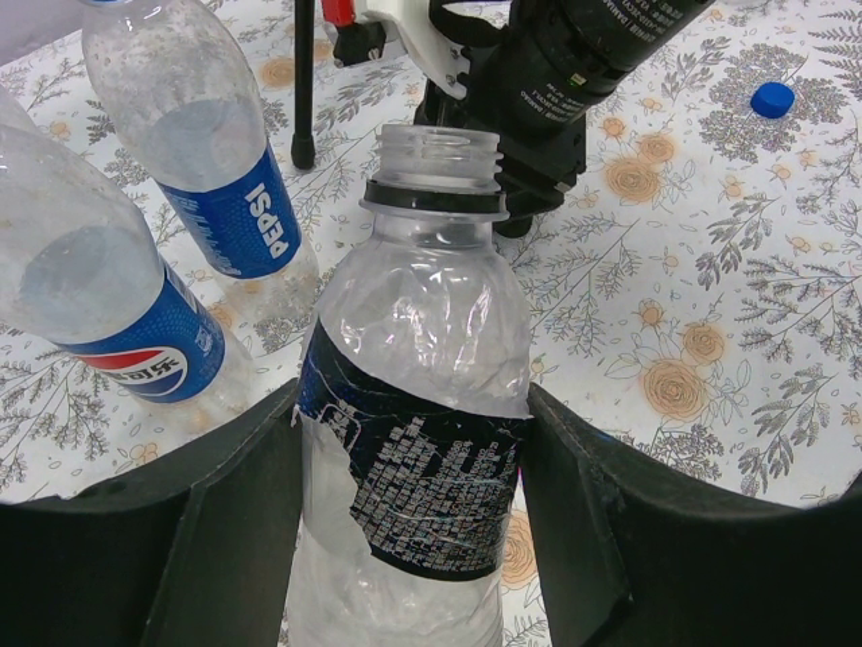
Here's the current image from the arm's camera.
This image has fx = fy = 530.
### Rotating the image by a half turn, which half holds the blue cap at (773,100), right or left?
left

### Split the photo with one vertical cut so the bottle at (411,405) and the blue cap at (773,100) land in different parts: is the blue cap at (773,100) in the right or left part?
right

